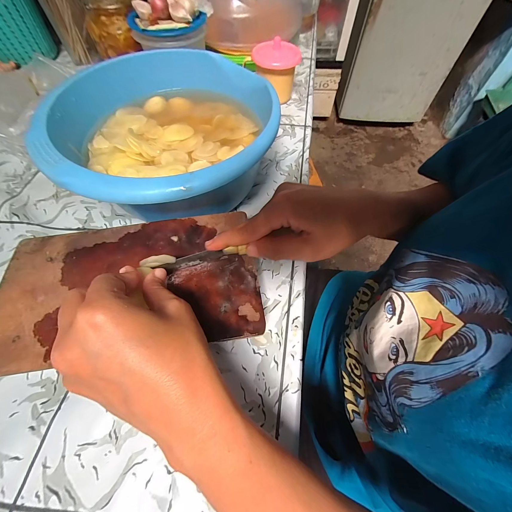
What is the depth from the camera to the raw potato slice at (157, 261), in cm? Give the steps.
Edge pixels: (139, 265), (174, 256)
Real span across the line of sight ~ 3.3 cm
Span in pixels = sqrt((174 - 139)**2 + (265 - 256)**2) = 36 px
Focal length ~ 230 px
Depth = focal length * real span / span in pixels = 230 * 3.3 / 36 = 21.1 cm
